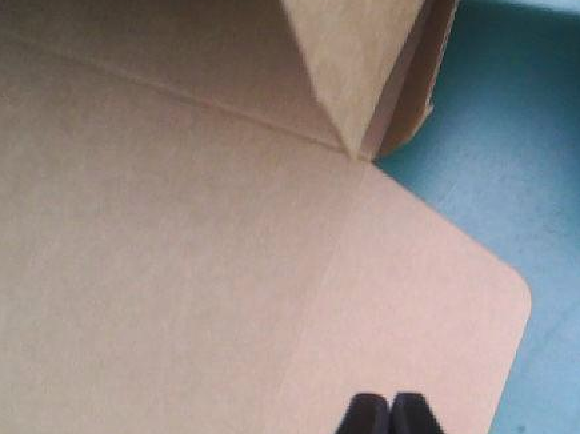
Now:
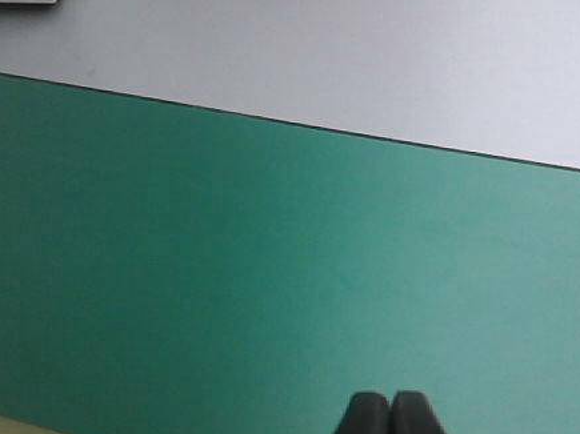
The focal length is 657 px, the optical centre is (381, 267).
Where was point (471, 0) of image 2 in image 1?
out of view
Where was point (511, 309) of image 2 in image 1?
out of view
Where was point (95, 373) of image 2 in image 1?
out of view
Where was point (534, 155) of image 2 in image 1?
out of view
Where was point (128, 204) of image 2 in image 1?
out of view
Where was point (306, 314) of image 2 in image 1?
out of view
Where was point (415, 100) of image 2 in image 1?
out of view
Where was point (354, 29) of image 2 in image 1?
out of view
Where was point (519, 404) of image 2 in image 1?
out of view
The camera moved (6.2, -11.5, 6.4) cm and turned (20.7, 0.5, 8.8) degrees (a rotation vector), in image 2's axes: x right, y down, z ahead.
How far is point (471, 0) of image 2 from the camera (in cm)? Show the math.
Match in image 1: out of view, so can't triangulate
Estimated depth ~ 40.8 cm
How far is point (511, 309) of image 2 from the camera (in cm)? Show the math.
Match in image 1: out of view, so can't triangulate
Estimated depth ~ 32.2 cm
